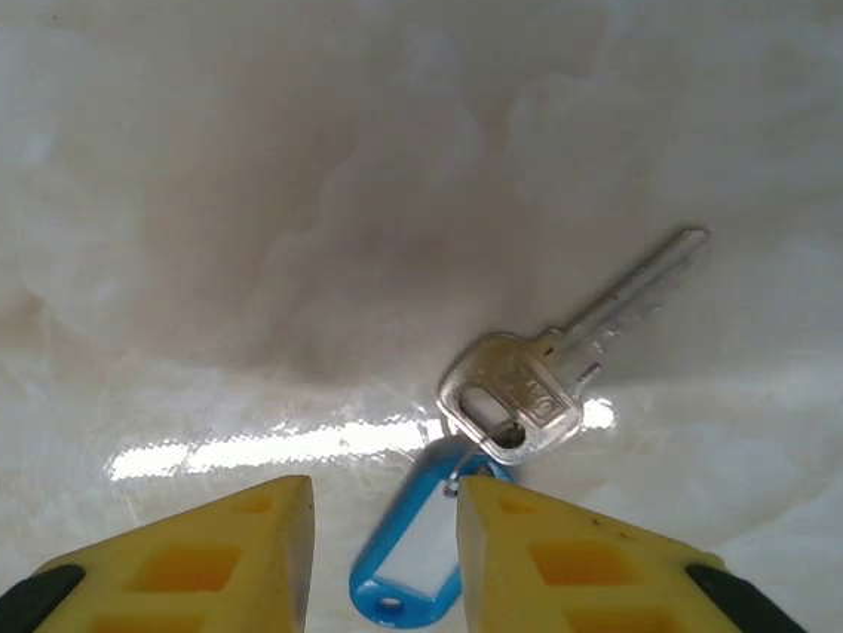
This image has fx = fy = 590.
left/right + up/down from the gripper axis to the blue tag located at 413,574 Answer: right by 0.6 centimeters, then down by 3.7 centimeters
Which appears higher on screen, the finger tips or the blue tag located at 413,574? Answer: the finger tips
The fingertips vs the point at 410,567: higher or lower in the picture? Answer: higher
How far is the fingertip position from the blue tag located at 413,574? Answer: about 4.1 centimeters
